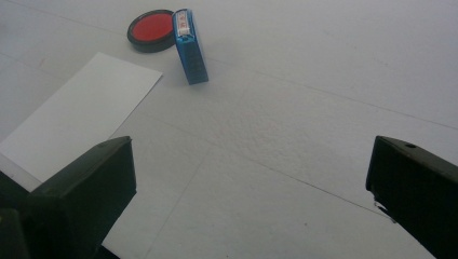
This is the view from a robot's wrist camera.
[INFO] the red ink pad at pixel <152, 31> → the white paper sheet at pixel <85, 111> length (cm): 12.2
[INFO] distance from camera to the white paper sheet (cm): 24.6
